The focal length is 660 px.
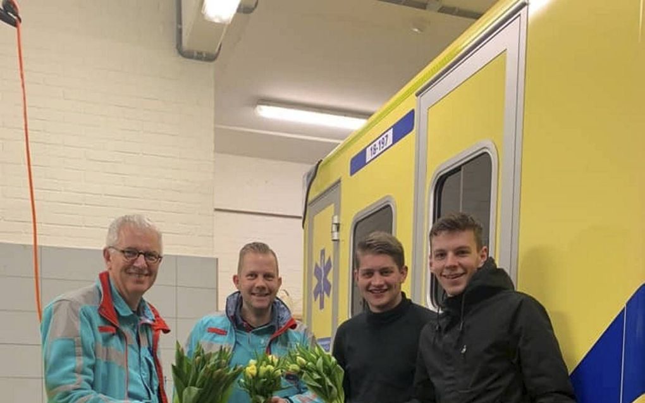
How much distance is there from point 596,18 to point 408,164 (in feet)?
4.45

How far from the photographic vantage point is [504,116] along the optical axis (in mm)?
2143

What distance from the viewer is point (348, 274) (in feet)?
12.8

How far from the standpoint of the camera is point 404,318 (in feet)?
7.87

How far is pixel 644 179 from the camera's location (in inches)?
59.1

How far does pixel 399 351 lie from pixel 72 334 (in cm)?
109

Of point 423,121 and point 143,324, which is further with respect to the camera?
point 423,121

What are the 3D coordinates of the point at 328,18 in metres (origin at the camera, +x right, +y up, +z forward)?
(0.06, 1.73, 6.24)

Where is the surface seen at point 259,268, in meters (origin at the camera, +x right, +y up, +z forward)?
(-0.24, -0.25, 2.47)

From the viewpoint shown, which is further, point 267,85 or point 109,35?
point 267,85

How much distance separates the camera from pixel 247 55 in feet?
23.0

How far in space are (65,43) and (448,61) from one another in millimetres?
4175

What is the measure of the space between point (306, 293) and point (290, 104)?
159 inches

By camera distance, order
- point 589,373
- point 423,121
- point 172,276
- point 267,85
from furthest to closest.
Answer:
point 267,85 > point 172,276 > point 423,121 > point 589,373

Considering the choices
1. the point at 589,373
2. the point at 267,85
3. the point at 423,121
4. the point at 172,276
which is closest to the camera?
the point at 589,373

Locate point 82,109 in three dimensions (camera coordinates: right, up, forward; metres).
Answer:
(-2.07, 0.80, 5.68)

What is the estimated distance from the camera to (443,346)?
2029mm

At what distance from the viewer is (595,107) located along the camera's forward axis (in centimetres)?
170

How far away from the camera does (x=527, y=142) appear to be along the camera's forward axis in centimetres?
199

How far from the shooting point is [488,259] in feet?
6.40

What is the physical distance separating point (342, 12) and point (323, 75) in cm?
138

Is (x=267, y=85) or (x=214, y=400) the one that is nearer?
(x=214, y=400)

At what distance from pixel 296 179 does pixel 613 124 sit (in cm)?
925
